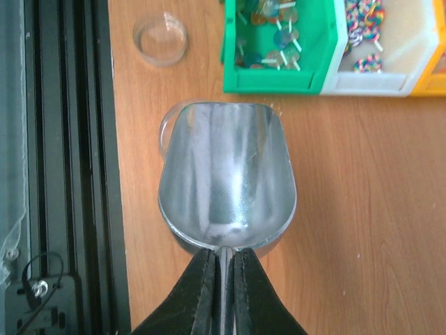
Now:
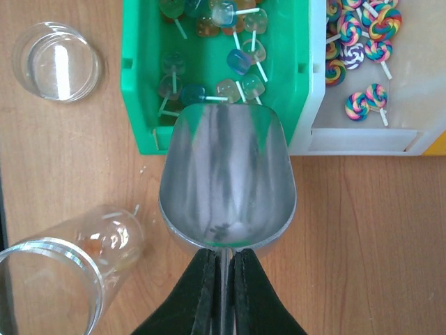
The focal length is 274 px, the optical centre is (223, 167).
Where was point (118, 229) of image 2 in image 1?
hidden
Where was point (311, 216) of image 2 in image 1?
[339, 145]
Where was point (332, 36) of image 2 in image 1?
hidden
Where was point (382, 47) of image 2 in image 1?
[374, 30]
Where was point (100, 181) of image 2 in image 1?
hidden
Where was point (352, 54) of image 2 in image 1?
[355, 35]
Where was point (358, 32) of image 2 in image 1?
[357, 21]
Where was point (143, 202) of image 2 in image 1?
hidden
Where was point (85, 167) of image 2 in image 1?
[176, 109]
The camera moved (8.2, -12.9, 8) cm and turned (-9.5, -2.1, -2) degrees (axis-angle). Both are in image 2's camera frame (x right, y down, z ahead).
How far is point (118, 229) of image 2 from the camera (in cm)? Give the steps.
Same point in image 1: hidden, so can't triangulate
Depth ≈ 23.5 cm
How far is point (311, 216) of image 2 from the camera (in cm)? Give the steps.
Same point in image 1: (339, 145)
Lens distortion: small
Corrected for the turn = (339, 145) rotated by (9.5, 2.1, 2) degrees = (356, 102)
Disparity in y = 102 − 216 = -114 px
Pixels from centre = 102 − 167 = -65 px
Depth = (focal length × move down − pixels from centre × move ahead) / disparity = (274 × (-12.9) − (-65) × 8) / (-114) = (-3534.6 − (-520)) / (-114) = -3014.6 / (-114) = 26.4 cm
